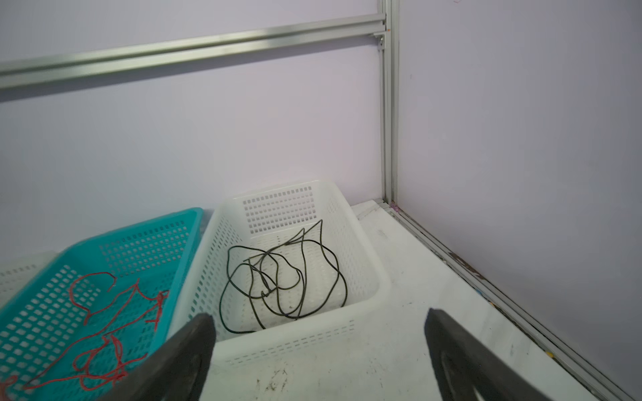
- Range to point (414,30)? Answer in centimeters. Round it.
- 43 centimeters
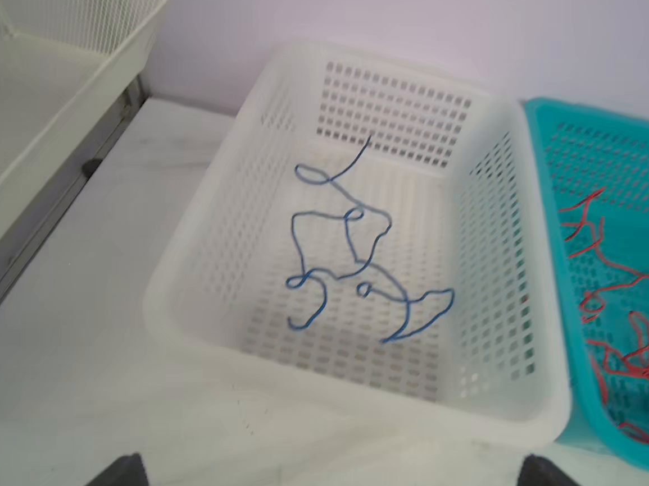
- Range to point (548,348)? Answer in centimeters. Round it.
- 24 centimeters
